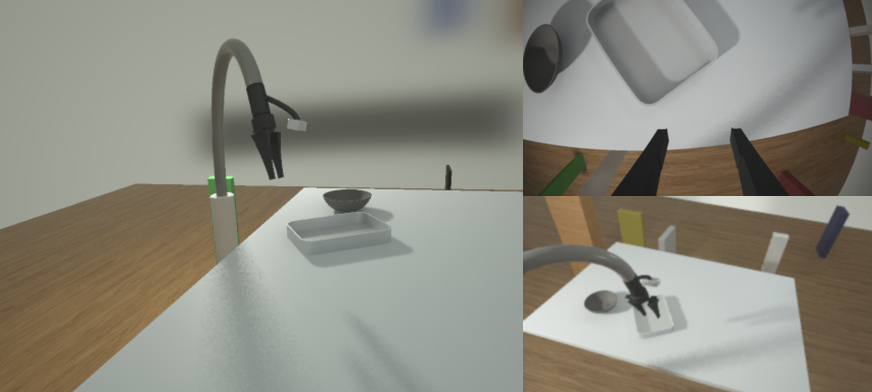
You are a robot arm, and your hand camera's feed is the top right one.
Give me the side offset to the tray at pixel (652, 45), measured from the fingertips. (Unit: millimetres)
Left: 87mm.

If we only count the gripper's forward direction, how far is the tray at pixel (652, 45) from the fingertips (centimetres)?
17.5cm.

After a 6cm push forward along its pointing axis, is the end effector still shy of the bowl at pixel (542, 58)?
Yes.

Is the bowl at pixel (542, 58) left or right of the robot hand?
Left.

